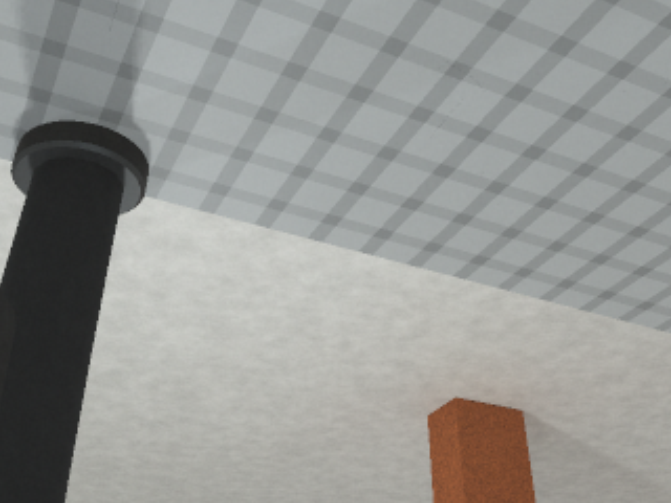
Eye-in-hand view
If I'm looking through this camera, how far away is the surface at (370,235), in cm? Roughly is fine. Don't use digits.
sixty-six centimetres
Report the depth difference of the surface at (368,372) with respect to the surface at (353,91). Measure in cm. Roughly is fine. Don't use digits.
two hundred eighteen centimetres
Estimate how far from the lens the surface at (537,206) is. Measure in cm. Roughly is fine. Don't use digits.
sixty-two centimetres
